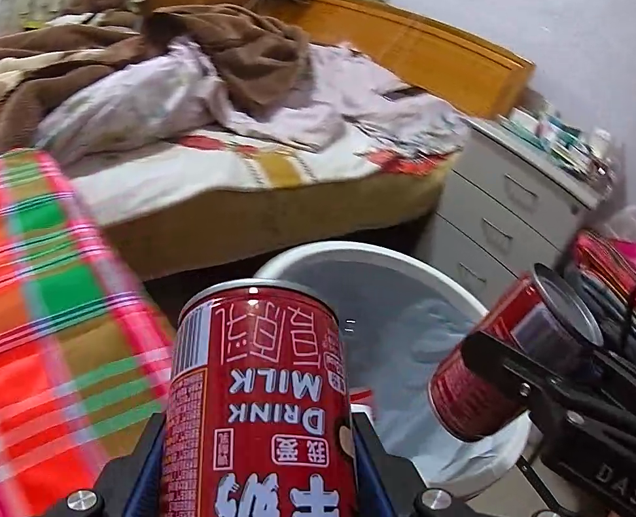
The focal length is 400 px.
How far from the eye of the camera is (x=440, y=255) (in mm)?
1163

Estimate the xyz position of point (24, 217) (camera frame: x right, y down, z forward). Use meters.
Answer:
(-0.258, -0.047, 0.289)

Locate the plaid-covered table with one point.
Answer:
[36, 318]

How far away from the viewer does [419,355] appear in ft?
1.275

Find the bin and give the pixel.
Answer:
[397,265]

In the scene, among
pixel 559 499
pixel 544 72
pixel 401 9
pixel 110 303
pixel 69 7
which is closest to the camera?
pixel 110 303

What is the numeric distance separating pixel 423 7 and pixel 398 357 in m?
1.632

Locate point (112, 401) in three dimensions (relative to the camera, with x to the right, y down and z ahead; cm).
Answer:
(-11.3, 7.7, 19.1)

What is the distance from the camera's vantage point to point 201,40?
2.764 feet

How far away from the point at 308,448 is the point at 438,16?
1.785 metres

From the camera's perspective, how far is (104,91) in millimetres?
582

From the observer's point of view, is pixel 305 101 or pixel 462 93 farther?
pixel 462 93

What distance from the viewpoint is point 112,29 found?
1.202 metres

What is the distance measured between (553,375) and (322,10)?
203.3 centimetres

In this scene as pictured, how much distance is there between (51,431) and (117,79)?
2.141 feet

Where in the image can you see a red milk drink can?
[263,447]

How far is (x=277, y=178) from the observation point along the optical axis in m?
0.757

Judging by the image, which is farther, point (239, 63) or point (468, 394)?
point (239, 63)

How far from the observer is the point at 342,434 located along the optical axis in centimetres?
8.9

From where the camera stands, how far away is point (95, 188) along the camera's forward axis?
1.822 ft
